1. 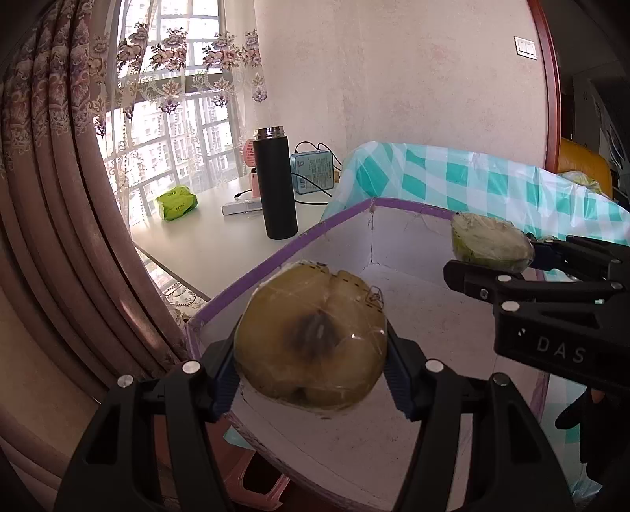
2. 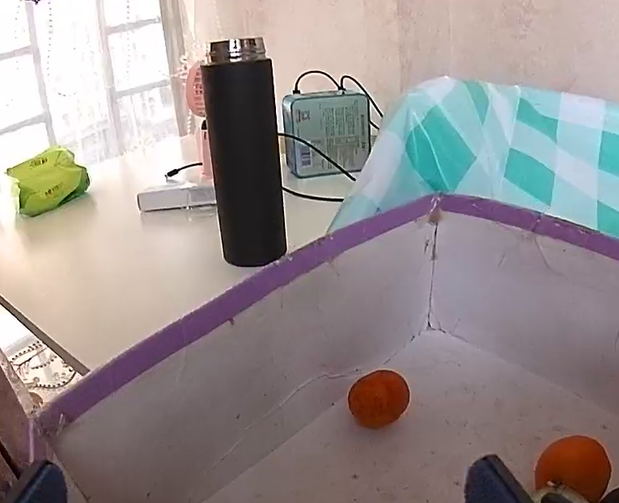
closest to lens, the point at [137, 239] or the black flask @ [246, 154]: the black flask @ [246, 154]
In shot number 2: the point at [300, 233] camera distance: 57 cm
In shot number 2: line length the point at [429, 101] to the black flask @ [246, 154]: 17 cm
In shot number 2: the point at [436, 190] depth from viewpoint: 39 cm
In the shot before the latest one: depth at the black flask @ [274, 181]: 43 cm
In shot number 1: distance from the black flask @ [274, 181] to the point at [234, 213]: 26 cm
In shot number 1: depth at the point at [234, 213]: 64 cm
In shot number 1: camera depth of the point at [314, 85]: 75 cm
